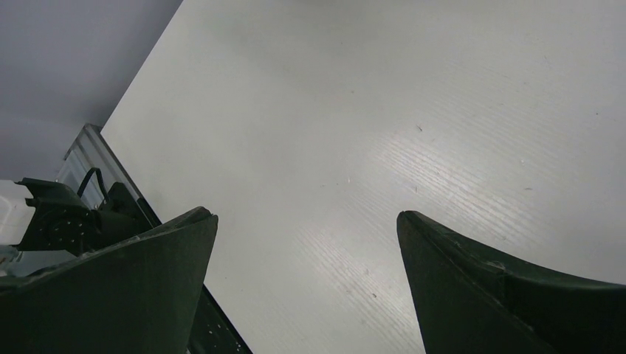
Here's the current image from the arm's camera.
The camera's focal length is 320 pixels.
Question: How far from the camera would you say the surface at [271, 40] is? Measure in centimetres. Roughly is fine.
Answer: 45 centimetres from the camera.

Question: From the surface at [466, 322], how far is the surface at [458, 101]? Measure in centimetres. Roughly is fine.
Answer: Close to 27 centimetres.

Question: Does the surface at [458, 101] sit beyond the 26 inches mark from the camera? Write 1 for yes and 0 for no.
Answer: 0

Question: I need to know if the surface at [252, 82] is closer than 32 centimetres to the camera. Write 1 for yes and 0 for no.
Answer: 0

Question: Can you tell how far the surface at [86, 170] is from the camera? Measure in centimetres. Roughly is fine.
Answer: 60 centimetres, roughly.

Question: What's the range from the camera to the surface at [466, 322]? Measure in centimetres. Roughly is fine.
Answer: The surface at [466, 322] sits about 8 centimetres away.

